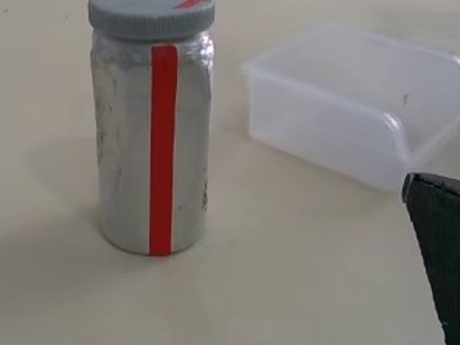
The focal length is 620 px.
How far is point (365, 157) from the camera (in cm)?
30.7
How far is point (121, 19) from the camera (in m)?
0.219
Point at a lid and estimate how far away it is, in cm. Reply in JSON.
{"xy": [132, 10], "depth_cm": 22.0}
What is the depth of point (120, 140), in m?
0.242
